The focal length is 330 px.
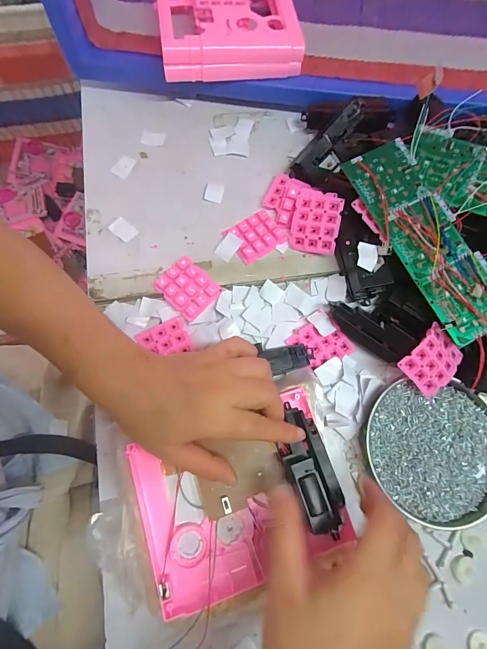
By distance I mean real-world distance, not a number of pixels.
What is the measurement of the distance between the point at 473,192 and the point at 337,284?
16.0cm

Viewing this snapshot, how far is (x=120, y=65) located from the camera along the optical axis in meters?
0.41

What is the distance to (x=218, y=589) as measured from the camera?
261mm

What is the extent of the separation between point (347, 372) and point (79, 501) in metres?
0.33

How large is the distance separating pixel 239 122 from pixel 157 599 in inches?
20.02

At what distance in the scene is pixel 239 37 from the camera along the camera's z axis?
0.38 metres

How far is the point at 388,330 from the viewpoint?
340 mm

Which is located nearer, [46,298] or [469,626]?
[46,298]

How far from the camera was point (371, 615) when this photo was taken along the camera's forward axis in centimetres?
18.1

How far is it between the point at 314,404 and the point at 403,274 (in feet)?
0.53

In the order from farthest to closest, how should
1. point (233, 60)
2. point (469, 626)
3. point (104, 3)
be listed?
1. point (104, 3)
2. point (233, 60)
3. point (469, 626)

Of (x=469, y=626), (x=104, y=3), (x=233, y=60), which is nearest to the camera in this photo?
(x=469, y=626)

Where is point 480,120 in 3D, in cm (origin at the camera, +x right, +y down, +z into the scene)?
(24.4, -21.0, 34.2)

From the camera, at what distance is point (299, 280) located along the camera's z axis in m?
0.38

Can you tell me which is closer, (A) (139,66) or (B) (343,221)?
(B) (343,221)

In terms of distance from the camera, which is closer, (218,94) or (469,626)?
(469,626)

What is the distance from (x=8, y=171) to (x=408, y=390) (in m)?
1.31

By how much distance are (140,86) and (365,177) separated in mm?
313

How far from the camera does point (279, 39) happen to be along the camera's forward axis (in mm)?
383

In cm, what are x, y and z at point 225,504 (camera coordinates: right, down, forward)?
(-1.5, 14.8, 27.1)

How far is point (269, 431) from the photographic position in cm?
25.8

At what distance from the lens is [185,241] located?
14.79 inches

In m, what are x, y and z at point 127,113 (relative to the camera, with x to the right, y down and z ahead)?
(-0.148, -0.269, 0.423)
